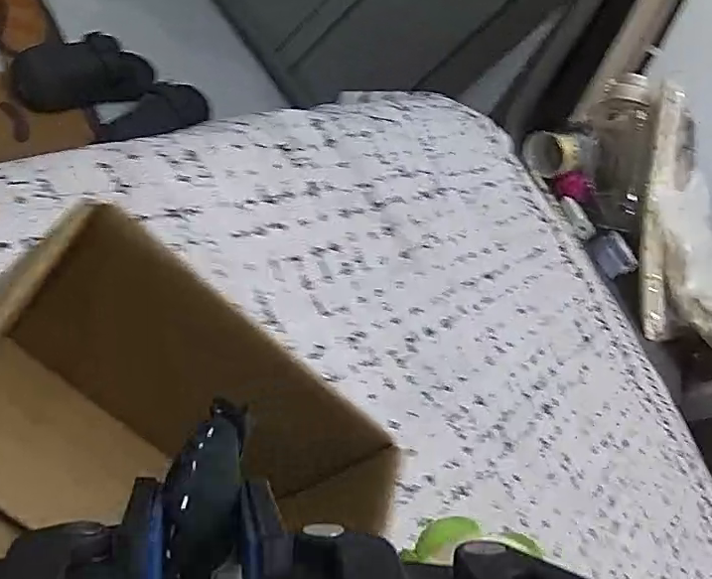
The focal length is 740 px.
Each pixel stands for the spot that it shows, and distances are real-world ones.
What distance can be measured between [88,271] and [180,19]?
1278 millimetres

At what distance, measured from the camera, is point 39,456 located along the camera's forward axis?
261mm

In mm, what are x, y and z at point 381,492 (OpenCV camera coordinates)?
(11, 74, 266)

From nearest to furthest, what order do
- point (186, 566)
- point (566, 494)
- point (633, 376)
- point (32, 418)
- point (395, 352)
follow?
1. point (186, 566)
2. point (32, 418)
3. point (395, 352)
4. point (566, 494)
5. point (633, 376)

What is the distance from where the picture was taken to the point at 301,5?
1.432 metres

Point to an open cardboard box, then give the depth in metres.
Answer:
(54, 355), 0.278 metres

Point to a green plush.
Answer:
(451, 538)

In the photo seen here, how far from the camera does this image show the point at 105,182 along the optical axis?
0.362m

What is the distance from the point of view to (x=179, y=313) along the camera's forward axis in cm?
25.7

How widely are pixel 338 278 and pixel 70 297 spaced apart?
22.6 centimetres

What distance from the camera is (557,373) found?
0.613 meters

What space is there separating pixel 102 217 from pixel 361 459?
13.5 centimetres

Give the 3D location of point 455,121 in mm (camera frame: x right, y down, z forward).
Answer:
(103, -167, 728)

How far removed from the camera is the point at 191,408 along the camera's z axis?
28.5cm

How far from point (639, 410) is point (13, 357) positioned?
60.7 centimetres

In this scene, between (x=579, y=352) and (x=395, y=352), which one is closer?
(x=395, y=352)

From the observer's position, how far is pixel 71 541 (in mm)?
93

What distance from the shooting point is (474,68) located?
130.1 cm

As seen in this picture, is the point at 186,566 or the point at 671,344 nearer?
the point at 186,566
